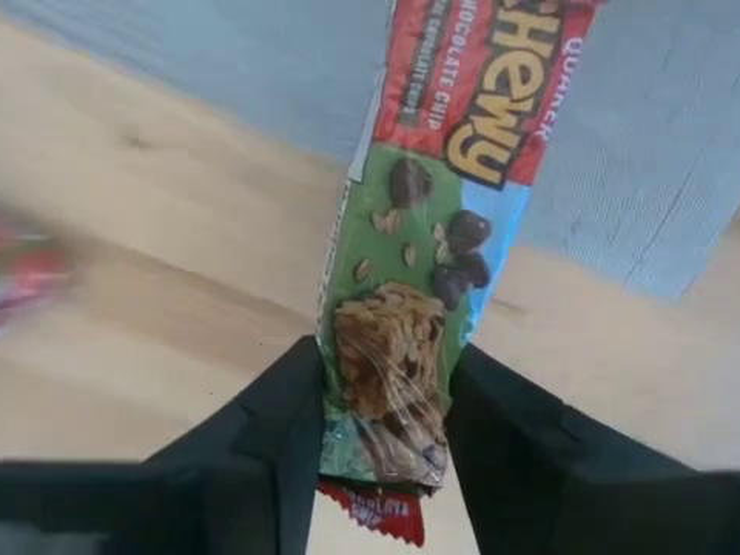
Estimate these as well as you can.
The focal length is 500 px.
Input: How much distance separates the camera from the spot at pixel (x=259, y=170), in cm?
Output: around 13.4 centimeters
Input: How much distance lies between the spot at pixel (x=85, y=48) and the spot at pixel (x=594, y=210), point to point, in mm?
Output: around 146 millimeters
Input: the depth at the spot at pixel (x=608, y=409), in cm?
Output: around 16.5 centimeters
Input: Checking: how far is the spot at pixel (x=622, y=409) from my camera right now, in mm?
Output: around 166 millimeters
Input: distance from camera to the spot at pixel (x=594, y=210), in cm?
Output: around 15.0 centimeters
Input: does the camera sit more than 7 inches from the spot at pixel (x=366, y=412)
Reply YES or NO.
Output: NO
